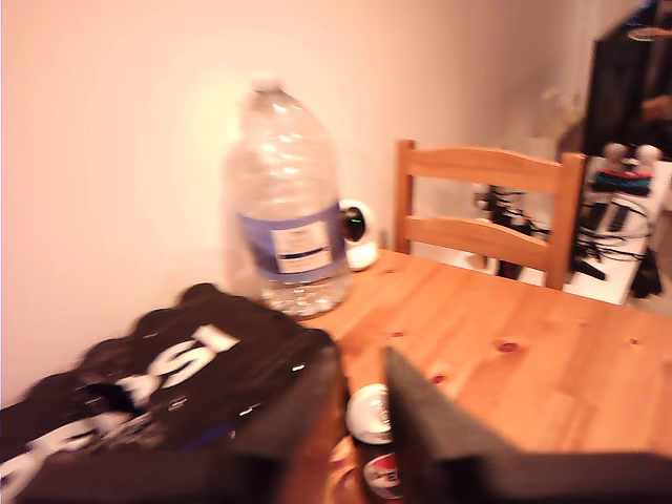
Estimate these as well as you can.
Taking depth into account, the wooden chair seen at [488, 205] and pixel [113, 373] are 124.0 centimetres apart.
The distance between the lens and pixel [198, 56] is 60.6 centimetres.
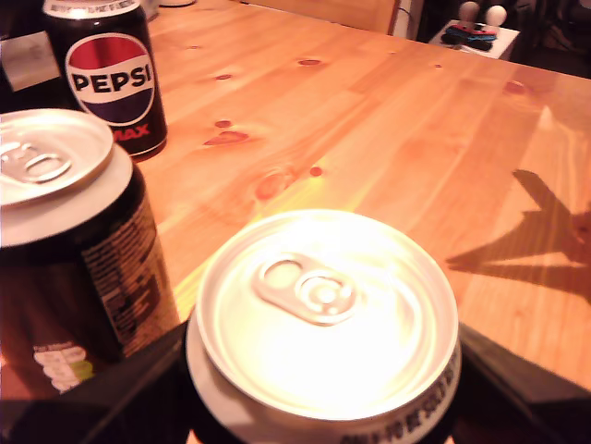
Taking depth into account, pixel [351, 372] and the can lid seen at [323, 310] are 1.4 centimetres apart.
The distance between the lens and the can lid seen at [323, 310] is 8.5 centimetres.
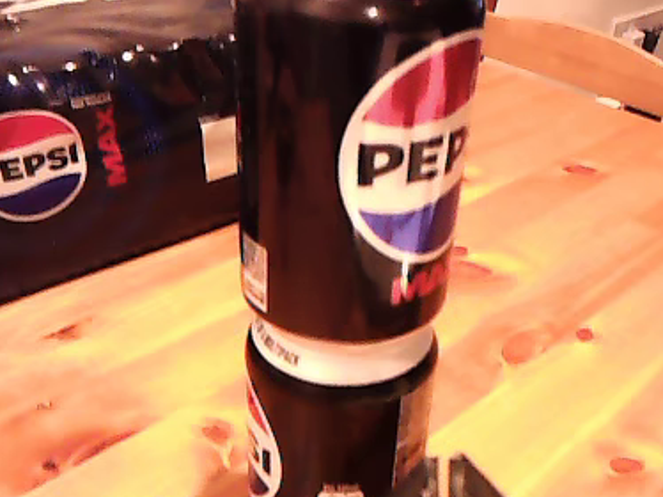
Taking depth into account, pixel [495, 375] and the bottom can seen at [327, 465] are 17.4 centimetres apart.
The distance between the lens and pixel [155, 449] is 35.9 centimetres.
